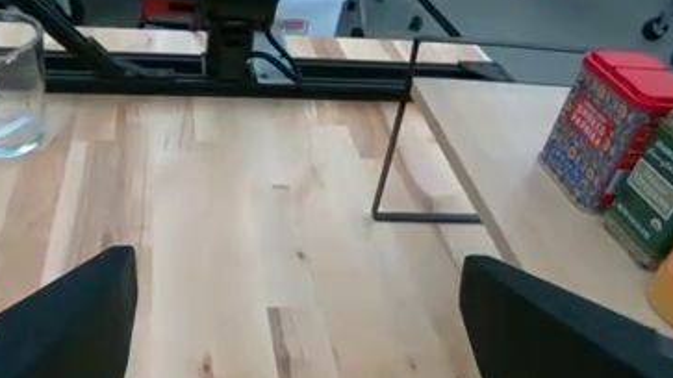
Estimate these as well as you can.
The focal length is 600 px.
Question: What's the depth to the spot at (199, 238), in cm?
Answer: 52.5 centimetres

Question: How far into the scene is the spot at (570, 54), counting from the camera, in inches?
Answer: 119.2 inches

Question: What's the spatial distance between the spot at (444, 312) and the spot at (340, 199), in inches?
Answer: 6.1 inches

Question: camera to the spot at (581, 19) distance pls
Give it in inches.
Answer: 140.1 inches

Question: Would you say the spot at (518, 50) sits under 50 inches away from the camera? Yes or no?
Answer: no

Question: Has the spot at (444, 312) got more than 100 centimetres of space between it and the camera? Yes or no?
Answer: no

